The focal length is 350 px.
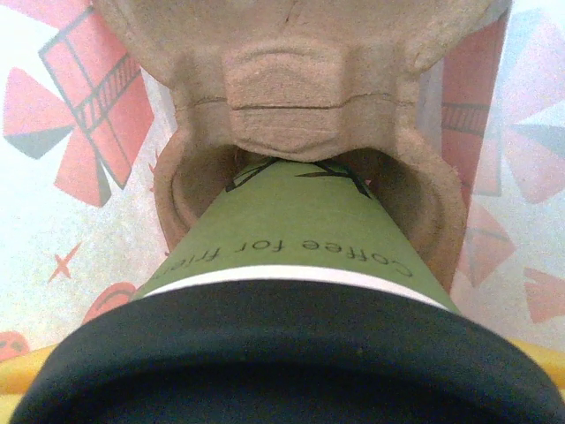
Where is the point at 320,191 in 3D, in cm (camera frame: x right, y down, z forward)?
(1.2, -0.6, 10.1)

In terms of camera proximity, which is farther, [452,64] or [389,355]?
[452,64]

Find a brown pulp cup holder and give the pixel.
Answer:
(309,88)

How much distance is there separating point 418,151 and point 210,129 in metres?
0.070

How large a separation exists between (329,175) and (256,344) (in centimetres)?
7.8

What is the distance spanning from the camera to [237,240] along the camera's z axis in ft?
0.248

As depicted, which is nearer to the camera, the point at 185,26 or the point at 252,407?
the point at 252,407

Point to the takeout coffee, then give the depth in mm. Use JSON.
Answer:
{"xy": [296, 234], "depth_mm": 75}

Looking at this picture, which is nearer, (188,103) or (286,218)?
(286,218)

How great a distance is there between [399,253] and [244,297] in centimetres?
4.1

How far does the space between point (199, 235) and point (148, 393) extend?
1.64 inches

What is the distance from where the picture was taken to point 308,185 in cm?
10.4

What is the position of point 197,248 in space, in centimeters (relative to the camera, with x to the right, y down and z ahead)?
(-1.8, 0.8, 7.8)

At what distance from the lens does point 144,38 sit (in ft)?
0.380

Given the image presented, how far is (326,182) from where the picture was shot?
10.8cm

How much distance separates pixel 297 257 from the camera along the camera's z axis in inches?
2.60

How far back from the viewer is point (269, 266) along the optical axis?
0.063 m

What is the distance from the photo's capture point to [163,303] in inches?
2.19

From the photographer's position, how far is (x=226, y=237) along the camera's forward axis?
7.9 centimetres
